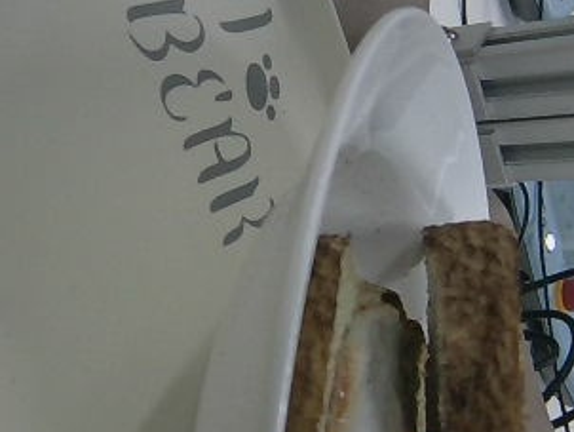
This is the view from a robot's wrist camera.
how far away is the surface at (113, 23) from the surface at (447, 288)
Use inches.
Around 4.7 inches
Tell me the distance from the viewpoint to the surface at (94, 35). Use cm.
Around 23.6 centimetres
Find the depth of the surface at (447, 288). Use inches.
Around 7.3 inches
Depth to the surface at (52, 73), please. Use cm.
Around 22.3 centimetres
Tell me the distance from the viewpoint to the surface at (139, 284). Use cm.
Around 25.0 centimetres
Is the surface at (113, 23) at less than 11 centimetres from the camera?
No
